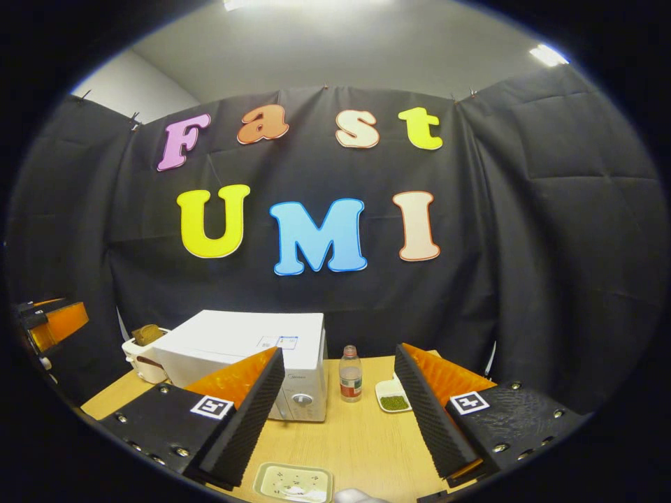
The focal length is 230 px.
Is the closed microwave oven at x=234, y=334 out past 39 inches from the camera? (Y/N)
N
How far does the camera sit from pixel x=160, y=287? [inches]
29.7 inches, roughly.
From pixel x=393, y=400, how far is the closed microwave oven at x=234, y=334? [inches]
About 18.5 inches, straight-line.
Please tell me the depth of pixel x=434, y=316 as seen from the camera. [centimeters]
It's about 81.3 centimeters away.
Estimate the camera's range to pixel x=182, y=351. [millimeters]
Depth: 365 millimeters.
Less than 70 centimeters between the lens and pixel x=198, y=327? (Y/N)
Y
